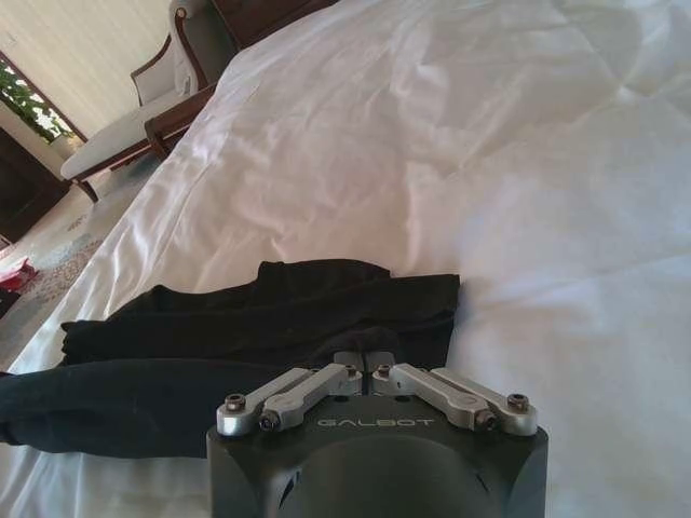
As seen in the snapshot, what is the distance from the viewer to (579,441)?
231mm

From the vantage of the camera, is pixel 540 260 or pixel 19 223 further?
pixel 19 223

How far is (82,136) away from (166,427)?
4.851 meters

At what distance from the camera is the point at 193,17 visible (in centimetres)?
281.2

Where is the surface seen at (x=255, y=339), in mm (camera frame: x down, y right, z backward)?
(72, -80, -397)

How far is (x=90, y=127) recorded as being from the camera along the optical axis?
4154mm

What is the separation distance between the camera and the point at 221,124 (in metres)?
1.012

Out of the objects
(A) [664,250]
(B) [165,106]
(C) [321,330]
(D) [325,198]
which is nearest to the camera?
(A) [664,250]

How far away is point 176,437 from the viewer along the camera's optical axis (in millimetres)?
303

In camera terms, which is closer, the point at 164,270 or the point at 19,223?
the point at 164,270

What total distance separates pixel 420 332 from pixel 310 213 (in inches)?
10.81

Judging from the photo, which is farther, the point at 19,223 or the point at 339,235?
the point at 19,223

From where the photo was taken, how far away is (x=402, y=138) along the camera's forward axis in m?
0.573

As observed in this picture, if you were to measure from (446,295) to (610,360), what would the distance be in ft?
0.388

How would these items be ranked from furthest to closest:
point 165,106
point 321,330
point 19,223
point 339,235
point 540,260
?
point 19,223 > point 165,106 > point 339,235 > point 321,330 > point 540,260

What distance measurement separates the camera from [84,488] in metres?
0.382

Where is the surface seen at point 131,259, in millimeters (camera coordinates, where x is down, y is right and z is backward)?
(-5, -360, -725)

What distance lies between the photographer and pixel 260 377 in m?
0.281

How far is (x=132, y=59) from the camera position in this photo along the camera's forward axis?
143.17 inches

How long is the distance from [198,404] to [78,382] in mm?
106

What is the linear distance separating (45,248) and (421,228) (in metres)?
4.043

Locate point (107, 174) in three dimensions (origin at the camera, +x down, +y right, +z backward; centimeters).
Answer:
(-91.8, -241.3, -435.5)

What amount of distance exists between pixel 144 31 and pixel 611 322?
4.160 meters
